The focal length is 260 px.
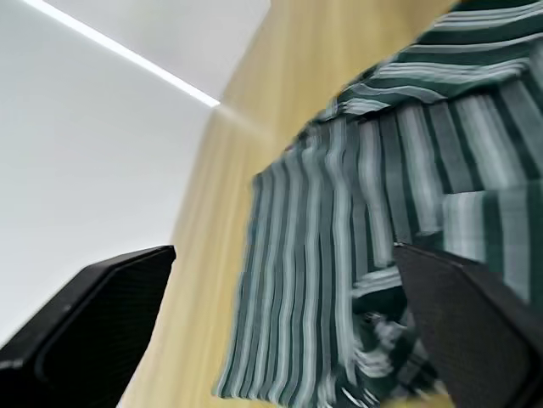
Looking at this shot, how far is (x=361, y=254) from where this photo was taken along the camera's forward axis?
0.17 meters

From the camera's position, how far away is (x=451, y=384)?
0.07 m

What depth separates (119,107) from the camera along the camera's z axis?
0.78 meters

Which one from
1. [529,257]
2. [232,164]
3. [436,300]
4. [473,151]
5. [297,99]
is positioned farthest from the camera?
[232,164]

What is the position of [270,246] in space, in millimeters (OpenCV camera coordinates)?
(-6, 28, 273)

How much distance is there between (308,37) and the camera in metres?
0.38

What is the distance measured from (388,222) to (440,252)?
0.314 ft

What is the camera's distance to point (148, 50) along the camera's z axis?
32.15 inches

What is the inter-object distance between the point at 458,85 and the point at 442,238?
0.325 ft

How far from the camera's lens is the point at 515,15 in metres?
0.14

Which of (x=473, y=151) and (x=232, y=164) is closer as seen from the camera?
(x=473, y=151)

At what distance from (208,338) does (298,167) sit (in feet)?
0.76

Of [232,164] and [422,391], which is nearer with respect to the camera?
[422,391]

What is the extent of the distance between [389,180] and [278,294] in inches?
5.28

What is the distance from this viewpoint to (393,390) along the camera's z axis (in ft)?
0.42

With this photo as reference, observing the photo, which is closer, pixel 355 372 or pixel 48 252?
pixel 355 372

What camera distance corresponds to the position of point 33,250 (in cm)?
56.3

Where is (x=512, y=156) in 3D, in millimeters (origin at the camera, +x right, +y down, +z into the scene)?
(115, -31, 125)

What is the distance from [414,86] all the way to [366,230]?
10.8 cm

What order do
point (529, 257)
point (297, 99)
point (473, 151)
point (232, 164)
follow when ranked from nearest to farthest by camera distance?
1. point (529, 257)
2. point (473, 151)
3. point (297, 99)
4. point (232, 164)

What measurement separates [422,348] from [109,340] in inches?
5.08

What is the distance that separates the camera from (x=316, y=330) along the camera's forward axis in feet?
0.61

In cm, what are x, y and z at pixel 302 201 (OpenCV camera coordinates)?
(2.6, -1.8, 25.1)
